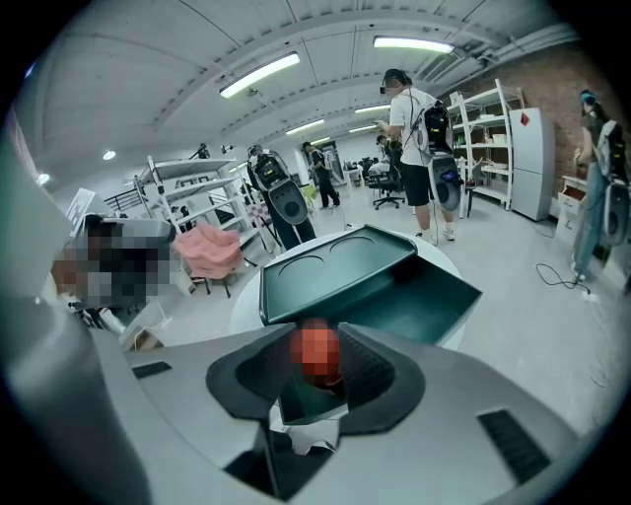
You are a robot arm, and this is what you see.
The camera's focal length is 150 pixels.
Prompt: i need the depth for the spot at pixel column 357, row 142
Options: 15.5 ft | 28.9 ft
Response: 15.5 ft

Prompt: Tell me the distance from the viewpoint to the spot at pixel column 234, row 274.
Options: 14.2 ft | 7.0 ft
Response: 7.0 ft

Prompt: Is the spot at pixel column 207, row 194 more distant from the camera than 9 ft?
Options: No | Yes
Response: Yes

Prompt: How far apart, point to point, are the spot at pixel column 265, row 225 and the spot at pixel column 361, row 140?
Options: 16.4 ft | 5.1 ft | 29.5 ft | 9.1 ft
Response: 16.4 ft

Prompt: Compared with the spot at pixel column 276, row 290, is the spot at pixel column 361, row 140 closer to the camera?
Options: No | Yes
Response: No

Prompt: please estimate depth for the spot at pixel column 265, row 225
Options: 1.7 ft | 7.6 ft | 0.8 ft | 3.6 ft
Response: 7.6 ft

Prompt: Give the depth of the spot at pixel column 289, row 279 relative to the camera.
Options: 0.8 ft | 0.4 ft
Response: 0.8 ft

